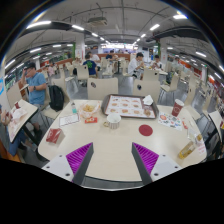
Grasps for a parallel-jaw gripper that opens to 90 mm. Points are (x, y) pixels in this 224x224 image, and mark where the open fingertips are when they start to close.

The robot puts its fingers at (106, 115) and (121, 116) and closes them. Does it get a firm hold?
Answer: No

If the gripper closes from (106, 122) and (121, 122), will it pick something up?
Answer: Yes

